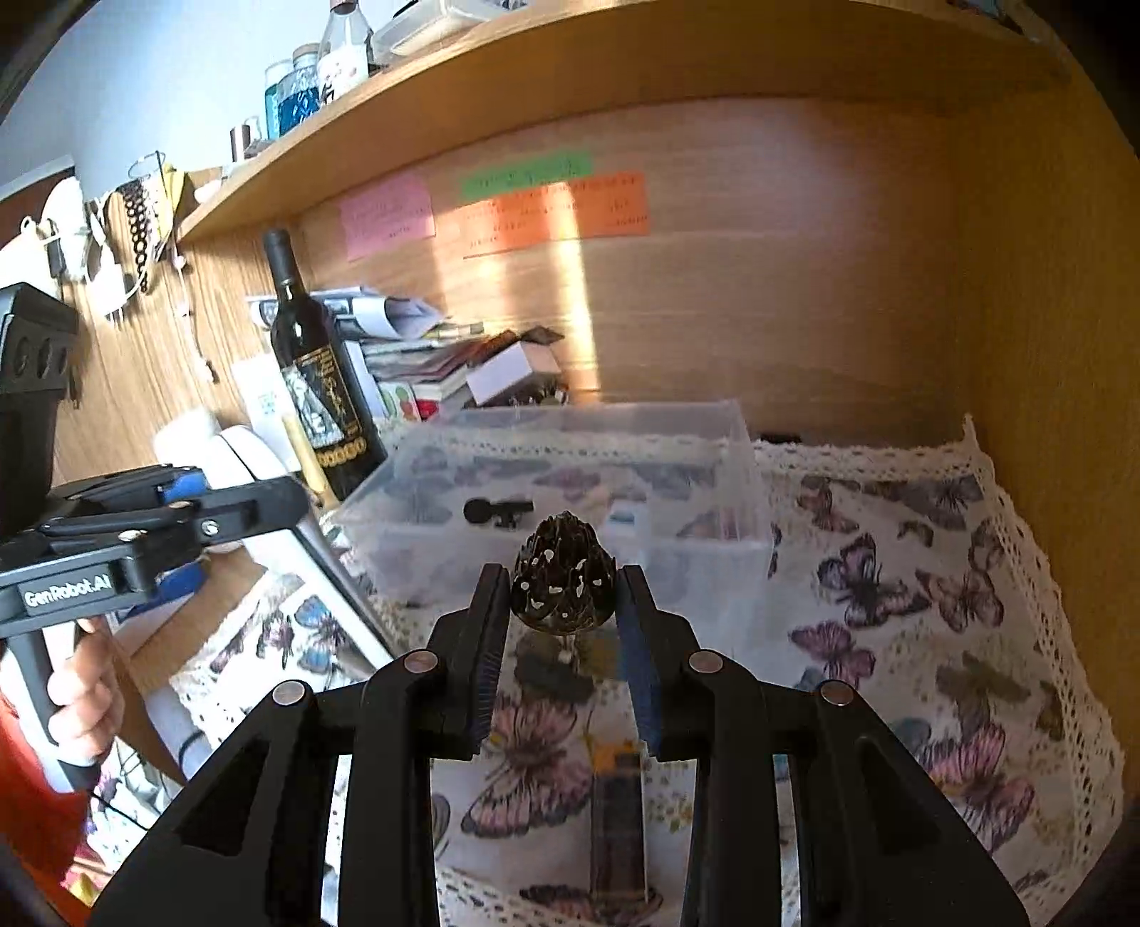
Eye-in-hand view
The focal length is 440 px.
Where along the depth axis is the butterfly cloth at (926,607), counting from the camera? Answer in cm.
Roughly 19.1cm.

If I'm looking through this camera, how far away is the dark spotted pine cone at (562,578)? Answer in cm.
Roughly 11.1cm.

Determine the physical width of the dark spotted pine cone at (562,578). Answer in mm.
Roughly 28mm.

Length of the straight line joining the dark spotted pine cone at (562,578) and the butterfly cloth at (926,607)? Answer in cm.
Roughly 24.5cm.

